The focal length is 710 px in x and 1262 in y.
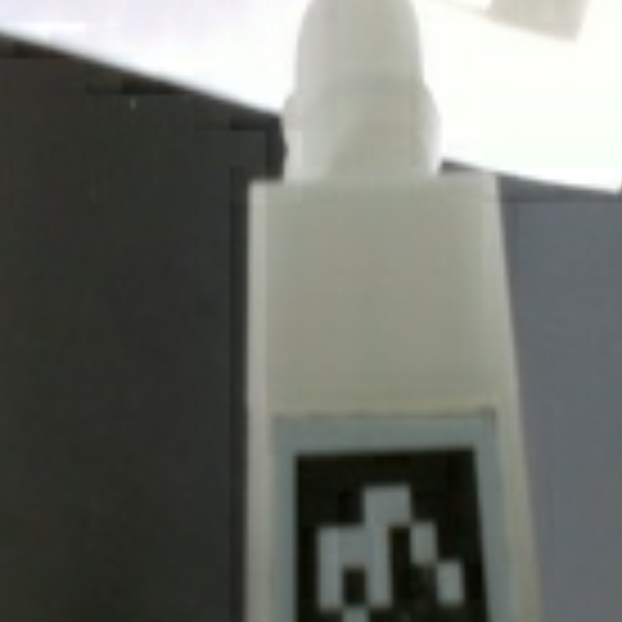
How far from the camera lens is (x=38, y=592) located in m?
0.319

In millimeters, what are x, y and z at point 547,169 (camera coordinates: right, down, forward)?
(48, -16, 143)

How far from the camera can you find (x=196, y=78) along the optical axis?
0.135 metres

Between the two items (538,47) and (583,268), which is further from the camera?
(583,268)

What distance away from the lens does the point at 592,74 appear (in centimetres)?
13.2

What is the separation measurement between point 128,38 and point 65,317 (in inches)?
4.23

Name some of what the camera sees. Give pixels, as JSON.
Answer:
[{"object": "white post", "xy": [376, 376]}]

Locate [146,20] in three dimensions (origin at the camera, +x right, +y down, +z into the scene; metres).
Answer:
(-0.029, -0.029, 0.130)

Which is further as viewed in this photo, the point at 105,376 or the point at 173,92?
the point at 105,376

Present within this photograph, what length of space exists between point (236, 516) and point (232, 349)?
6.3 cm

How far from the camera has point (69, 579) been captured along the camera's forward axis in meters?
0.311

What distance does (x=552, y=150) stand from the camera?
5.55 inches

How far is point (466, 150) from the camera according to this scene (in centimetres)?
14.3

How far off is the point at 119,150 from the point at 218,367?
0.058 meters

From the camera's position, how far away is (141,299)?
220 millimetres

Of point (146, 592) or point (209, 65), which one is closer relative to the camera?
point (209, 65)

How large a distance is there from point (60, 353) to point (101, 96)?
7.0 cm

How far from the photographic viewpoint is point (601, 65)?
131mm
